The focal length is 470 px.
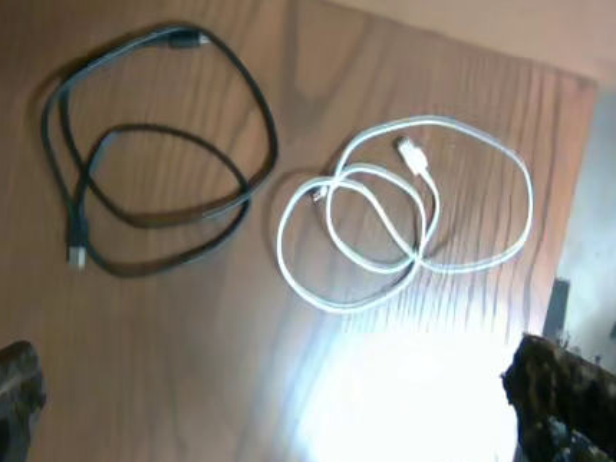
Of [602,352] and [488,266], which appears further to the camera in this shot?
[602,352]

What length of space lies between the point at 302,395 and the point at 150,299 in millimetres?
137

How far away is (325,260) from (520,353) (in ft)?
0.86

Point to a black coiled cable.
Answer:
(157, 152)

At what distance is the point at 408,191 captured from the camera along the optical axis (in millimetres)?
369

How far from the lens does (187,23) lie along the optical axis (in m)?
0.33

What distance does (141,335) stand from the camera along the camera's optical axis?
330 mm

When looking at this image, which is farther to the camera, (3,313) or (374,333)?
(374,333)

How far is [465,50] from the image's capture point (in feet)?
1.23

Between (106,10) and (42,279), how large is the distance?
0.19m

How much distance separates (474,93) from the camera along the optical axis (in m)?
0.38

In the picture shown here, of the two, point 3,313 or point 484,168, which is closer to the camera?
point 3,313

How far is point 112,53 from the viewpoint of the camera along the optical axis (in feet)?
1.02

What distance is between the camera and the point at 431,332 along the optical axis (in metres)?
0.38

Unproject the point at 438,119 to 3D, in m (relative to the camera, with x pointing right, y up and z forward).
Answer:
(0.101, 0.087, 0.371)

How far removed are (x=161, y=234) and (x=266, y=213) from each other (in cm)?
7.8

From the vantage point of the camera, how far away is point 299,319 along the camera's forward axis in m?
0.36

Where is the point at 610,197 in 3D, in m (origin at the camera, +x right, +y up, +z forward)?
(0.872, 0.098, 1.418)

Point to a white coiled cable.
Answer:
(415, 211)
